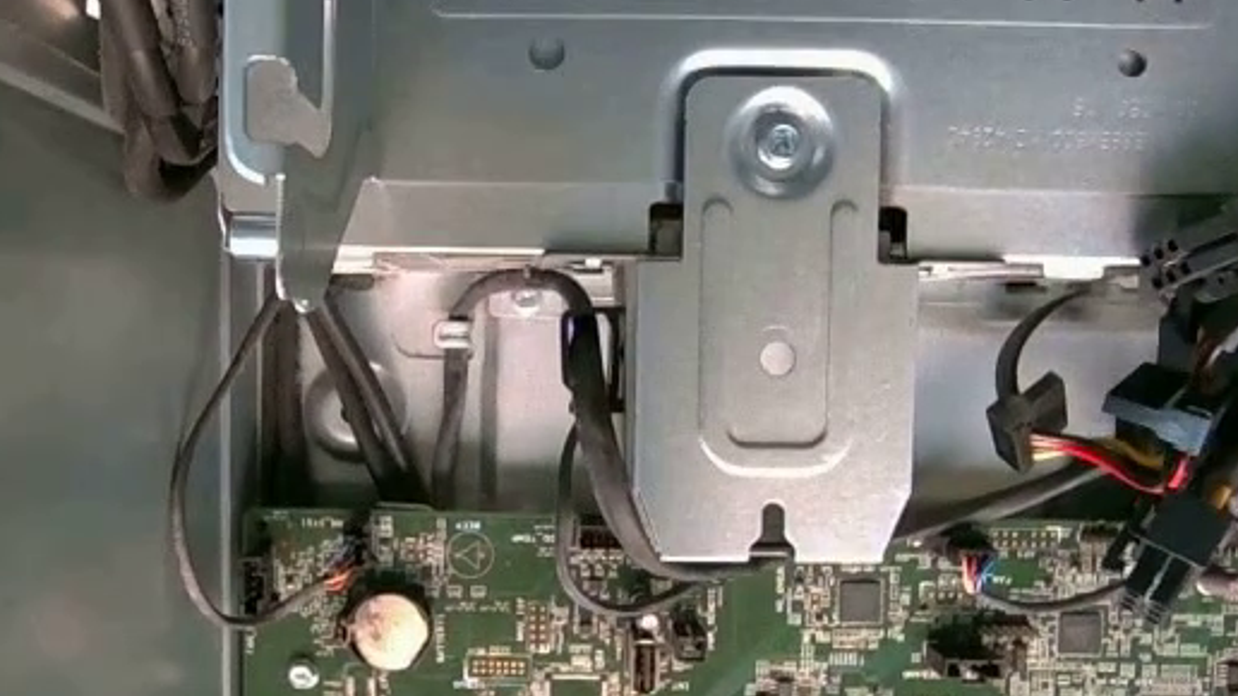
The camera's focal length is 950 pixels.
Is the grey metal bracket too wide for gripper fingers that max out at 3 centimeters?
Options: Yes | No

Yes

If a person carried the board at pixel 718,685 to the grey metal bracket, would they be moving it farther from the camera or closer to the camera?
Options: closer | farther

closer

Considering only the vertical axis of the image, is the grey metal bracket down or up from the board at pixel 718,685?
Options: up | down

up

